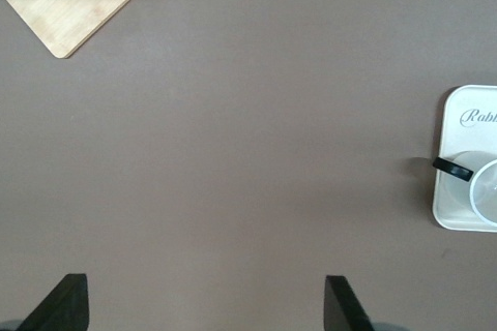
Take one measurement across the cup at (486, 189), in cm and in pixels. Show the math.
Actual span ≈ 8.8 cm
Edges: (482, 220), (492, 155)
Apparent span = √((492 − 482)² + (220 − 155)²) = 66 px
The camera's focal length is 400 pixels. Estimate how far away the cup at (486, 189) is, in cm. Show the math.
Distance from the camera = focal length × actual span / apparent span = 400 × 8.8 / 66 = 53.3 cm
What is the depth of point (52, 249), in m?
0.663
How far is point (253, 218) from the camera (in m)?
0.637
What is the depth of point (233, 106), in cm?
61.4
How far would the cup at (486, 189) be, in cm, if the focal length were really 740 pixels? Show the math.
Distance from the camera = focal length × actual span / apparent span = 740 × 8.8 / 66 = 98.7 cm
